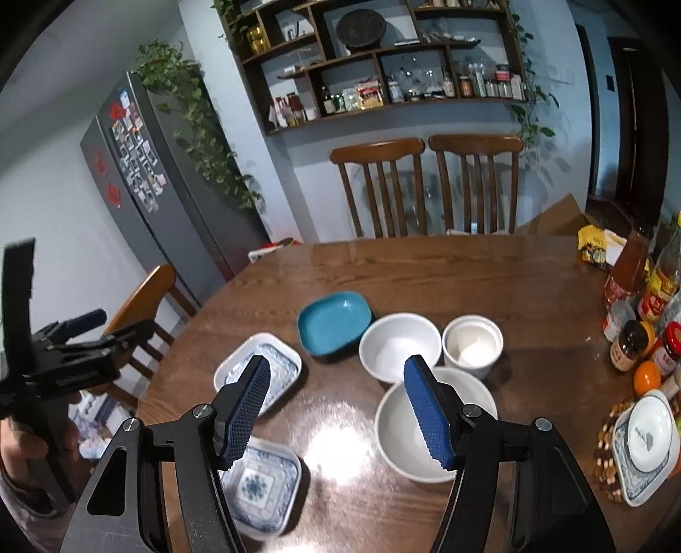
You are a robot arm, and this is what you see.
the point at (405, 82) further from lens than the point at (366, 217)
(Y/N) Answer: N.
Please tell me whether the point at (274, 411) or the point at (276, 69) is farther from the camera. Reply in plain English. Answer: The point at (276, 69) is further away.
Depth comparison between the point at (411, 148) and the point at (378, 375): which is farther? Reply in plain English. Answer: The point at (411, 148) is further.
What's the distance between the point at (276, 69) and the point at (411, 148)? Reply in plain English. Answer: It's about 33.7 in.
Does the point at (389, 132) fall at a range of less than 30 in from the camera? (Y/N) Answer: N.
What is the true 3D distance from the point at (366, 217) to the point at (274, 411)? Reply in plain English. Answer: Around 49.9 in.
